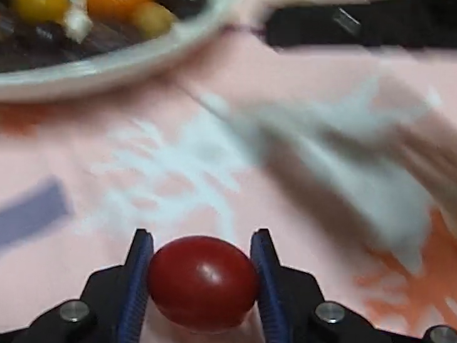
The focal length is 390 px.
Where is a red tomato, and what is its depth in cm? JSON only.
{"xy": [201, 281], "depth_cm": 10.3}
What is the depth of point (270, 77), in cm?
23.2
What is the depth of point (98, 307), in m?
0.082
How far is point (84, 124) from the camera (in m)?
0.195
